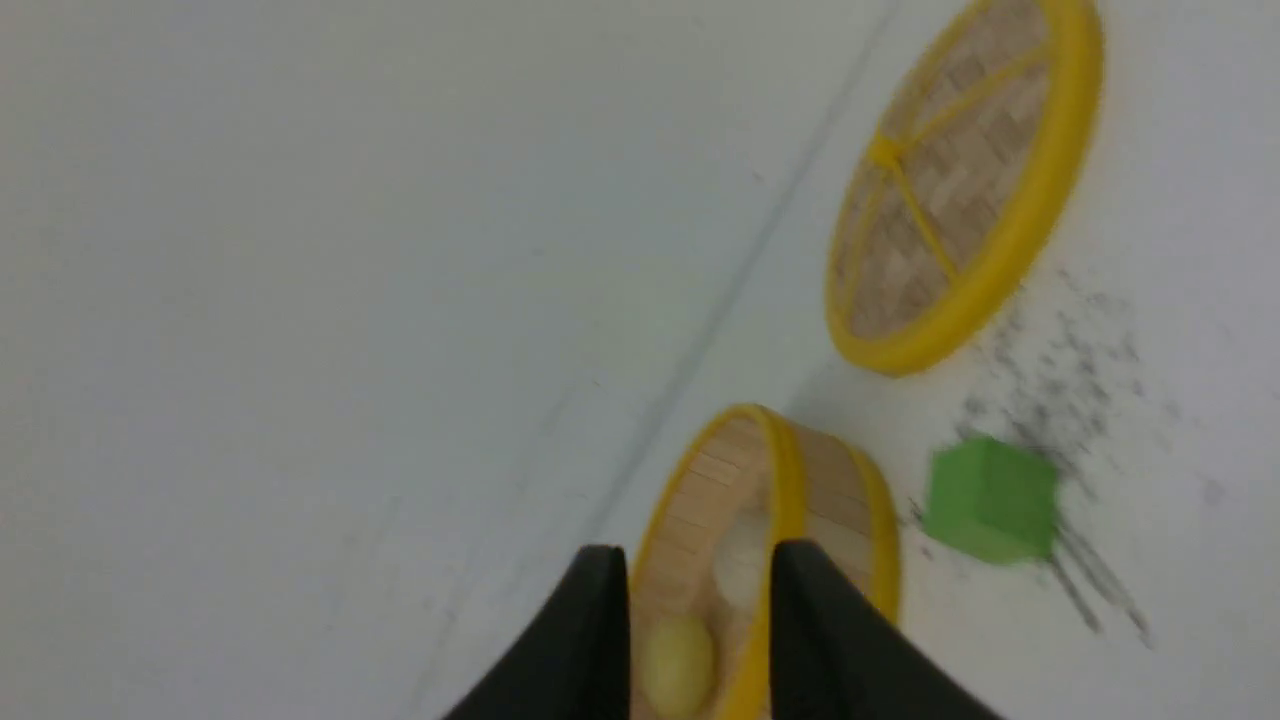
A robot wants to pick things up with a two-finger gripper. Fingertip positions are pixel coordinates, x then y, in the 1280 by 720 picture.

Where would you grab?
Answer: [[1001, 607], [1050, 408]]

